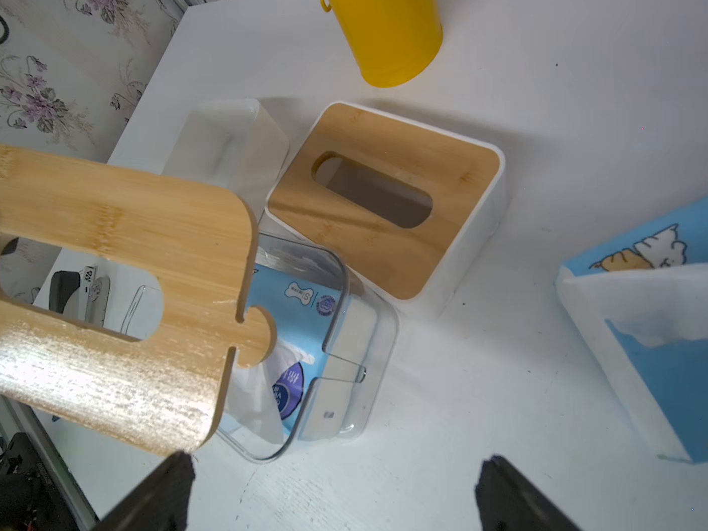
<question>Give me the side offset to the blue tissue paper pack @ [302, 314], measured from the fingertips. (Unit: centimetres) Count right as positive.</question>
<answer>-1.9</answer>
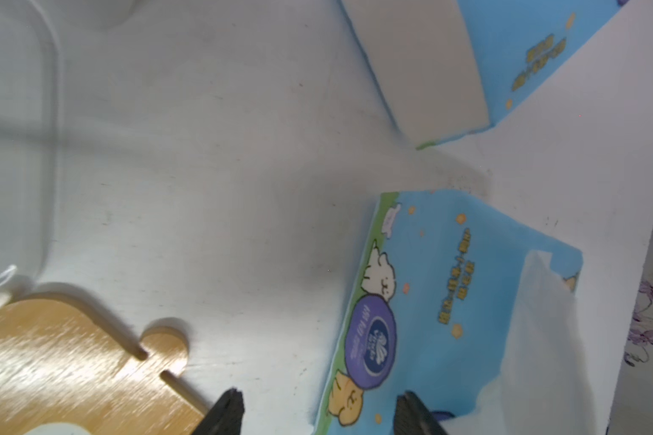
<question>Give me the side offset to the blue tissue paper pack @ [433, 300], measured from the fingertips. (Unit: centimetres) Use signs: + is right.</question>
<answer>+4.6</answer>
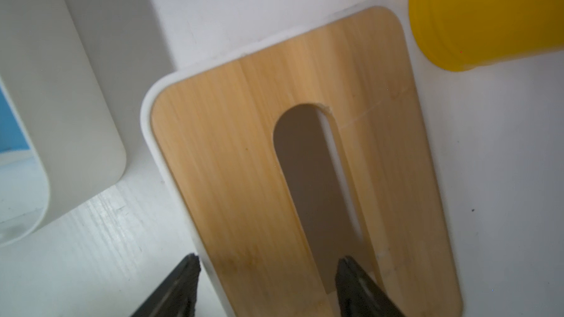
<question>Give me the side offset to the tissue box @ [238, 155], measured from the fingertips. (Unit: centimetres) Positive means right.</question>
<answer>-1.1</answer>
